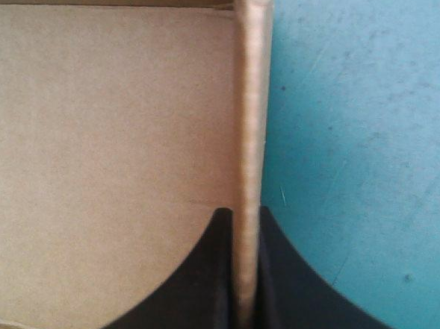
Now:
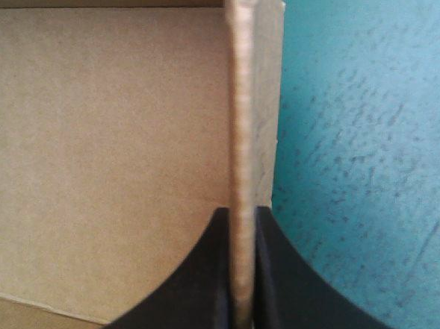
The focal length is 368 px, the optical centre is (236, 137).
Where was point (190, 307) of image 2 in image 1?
on the gripper
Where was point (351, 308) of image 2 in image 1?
on the gripper
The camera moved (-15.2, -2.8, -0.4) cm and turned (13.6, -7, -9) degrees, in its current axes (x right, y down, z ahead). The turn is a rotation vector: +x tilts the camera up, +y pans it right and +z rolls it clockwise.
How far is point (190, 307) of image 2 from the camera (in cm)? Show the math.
In image 1: it moves with the camera, so can't triangulate
Depth ≈ 6.7 cm
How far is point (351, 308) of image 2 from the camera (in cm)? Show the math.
In image 1: it moves with the camera, so can't triangulate
Depth ≈ 6.8 cm
